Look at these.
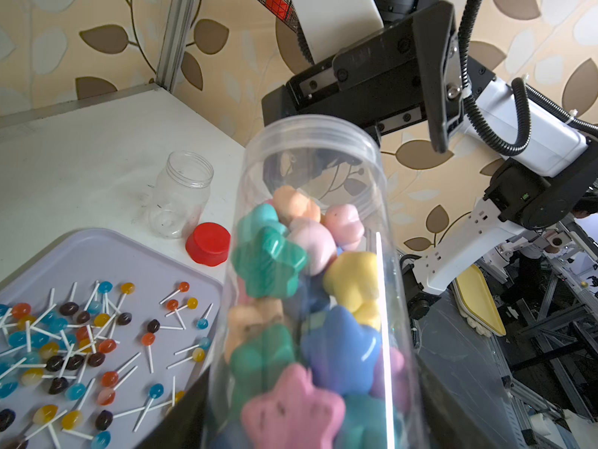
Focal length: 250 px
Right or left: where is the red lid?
left
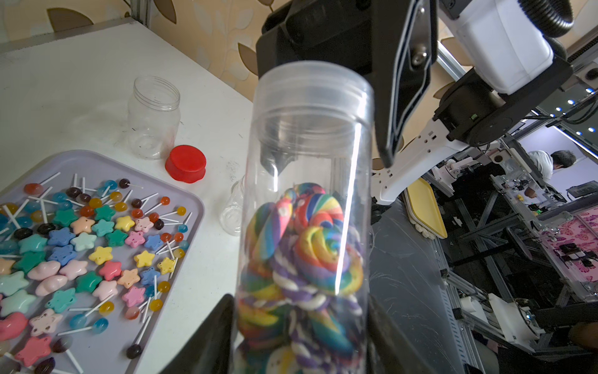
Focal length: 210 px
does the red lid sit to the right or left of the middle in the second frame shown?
left
